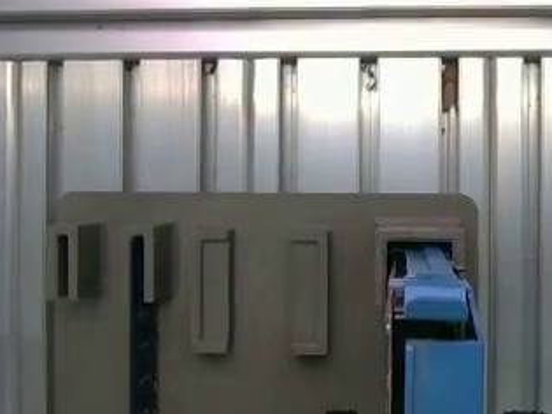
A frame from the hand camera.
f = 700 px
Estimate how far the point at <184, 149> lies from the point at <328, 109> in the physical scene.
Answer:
7.5 centimeters.
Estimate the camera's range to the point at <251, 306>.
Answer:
34.4 centimeters.
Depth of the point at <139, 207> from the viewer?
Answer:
35.5 centimeters.
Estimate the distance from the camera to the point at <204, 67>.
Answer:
35.7 centimeters.
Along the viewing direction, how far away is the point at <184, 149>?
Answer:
35.8 centimeters.
